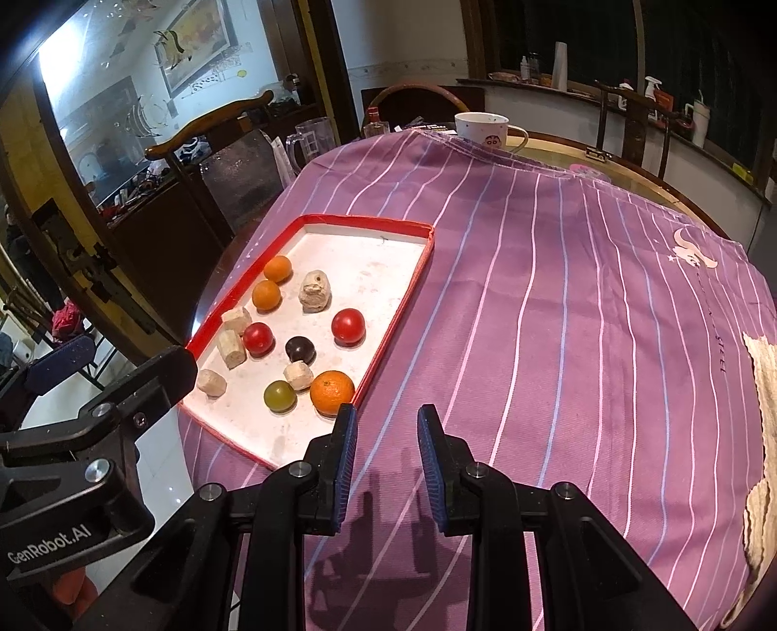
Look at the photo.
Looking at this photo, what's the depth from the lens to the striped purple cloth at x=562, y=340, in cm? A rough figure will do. 25
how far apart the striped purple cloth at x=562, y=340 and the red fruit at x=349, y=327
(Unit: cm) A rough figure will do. 20
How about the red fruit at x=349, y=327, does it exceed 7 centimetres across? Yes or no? No.
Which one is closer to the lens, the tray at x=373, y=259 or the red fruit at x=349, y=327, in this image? red fruit
